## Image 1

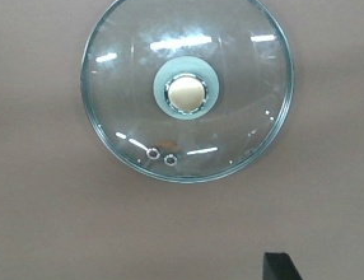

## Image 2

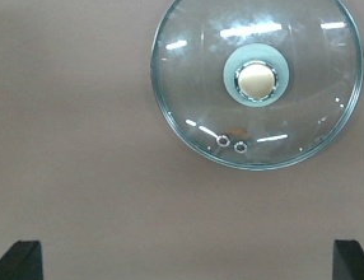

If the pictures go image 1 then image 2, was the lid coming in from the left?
yes

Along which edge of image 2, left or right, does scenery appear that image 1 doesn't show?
left

